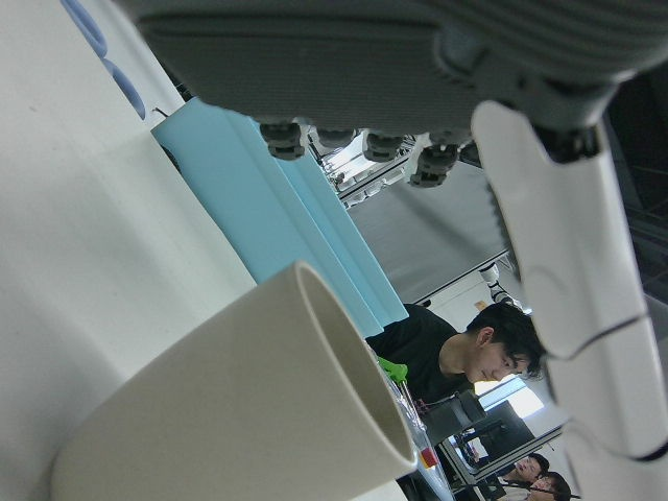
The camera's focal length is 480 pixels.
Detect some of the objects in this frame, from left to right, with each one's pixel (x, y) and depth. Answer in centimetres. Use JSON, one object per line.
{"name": "light blue box", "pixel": [275, 214], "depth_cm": 49.4}
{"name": "white cup", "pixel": [278, 395], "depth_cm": 12.9}

